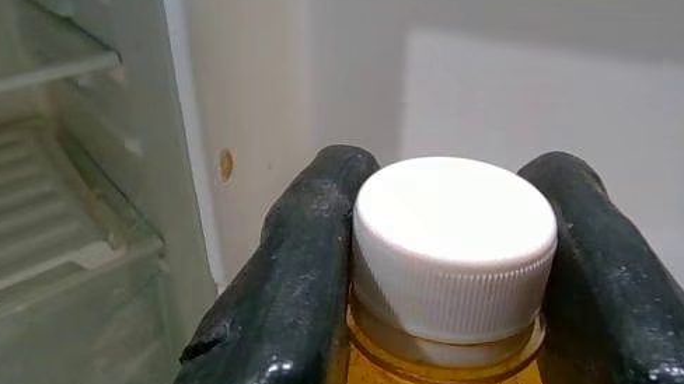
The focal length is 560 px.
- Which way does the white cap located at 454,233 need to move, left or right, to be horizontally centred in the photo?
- left
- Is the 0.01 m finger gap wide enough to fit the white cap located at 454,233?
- no
